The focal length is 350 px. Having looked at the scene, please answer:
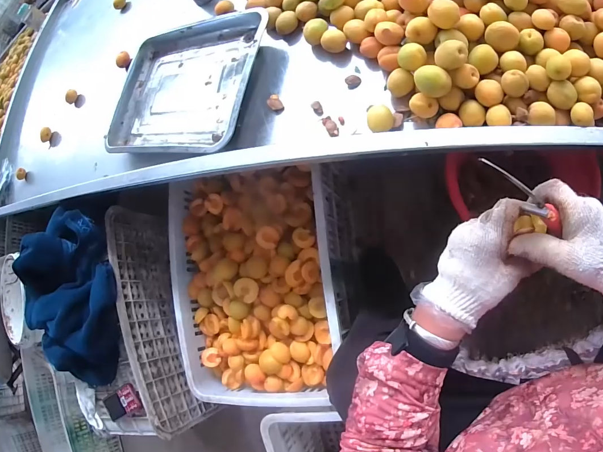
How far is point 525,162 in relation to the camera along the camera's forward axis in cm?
63.4

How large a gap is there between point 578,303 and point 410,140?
0.64m

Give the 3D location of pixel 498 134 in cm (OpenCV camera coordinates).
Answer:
(23.3, -11.4, 36.2)

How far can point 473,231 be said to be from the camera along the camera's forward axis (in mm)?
284

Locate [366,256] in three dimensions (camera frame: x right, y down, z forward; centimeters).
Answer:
(15.2, 7.1, 81.2)

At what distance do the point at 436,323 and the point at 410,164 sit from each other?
1.953ft

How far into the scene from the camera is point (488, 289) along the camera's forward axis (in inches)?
10.90

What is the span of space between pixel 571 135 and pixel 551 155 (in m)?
0.34

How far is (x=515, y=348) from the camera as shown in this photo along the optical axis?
666mm

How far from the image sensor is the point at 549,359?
0.48 m

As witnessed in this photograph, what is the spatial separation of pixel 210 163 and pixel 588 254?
1.571 feet

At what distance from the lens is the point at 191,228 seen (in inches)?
30.17

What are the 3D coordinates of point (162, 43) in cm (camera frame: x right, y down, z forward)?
(-31.4, -36.4, 61.4)

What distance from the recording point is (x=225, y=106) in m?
0.55

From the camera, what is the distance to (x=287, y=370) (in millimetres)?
633

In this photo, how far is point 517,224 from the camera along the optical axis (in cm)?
27.5
